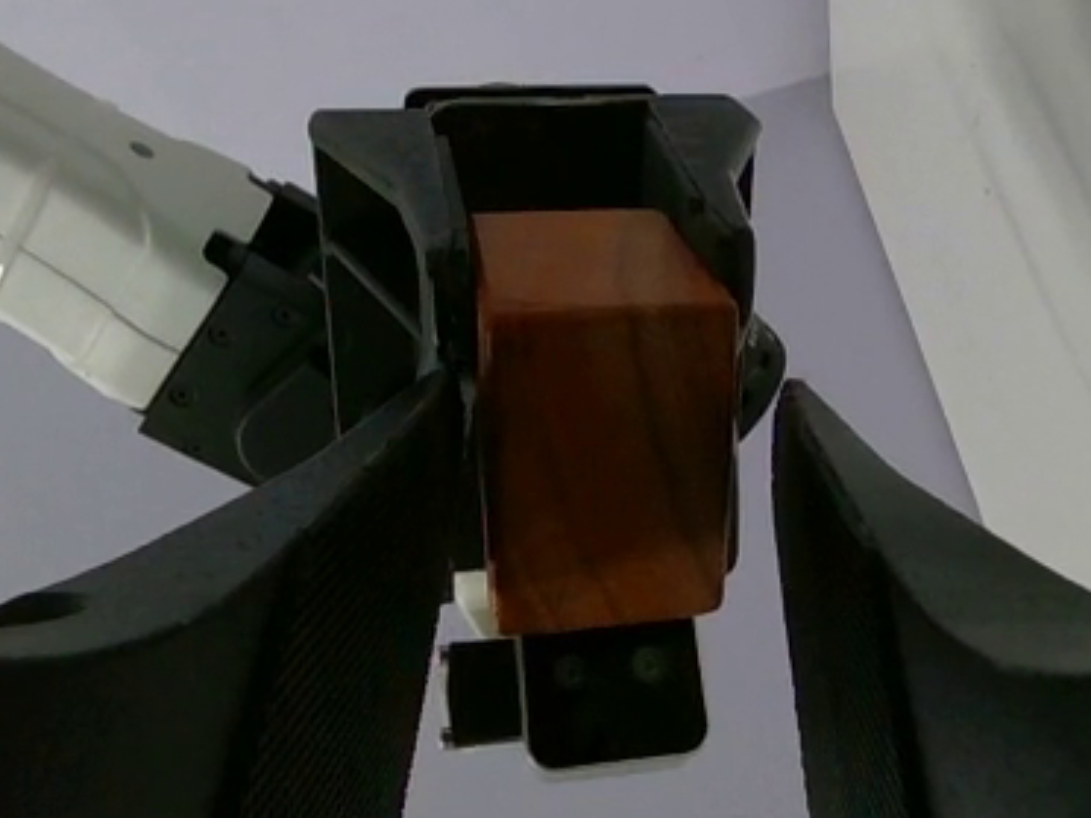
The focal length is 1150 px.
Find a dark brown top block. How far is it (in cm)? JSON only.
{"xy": [608, 326], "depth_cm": 13.5}
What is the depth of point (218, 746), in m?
0.069
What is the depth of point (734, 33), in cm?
90.9
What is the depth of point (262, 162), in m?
0.921
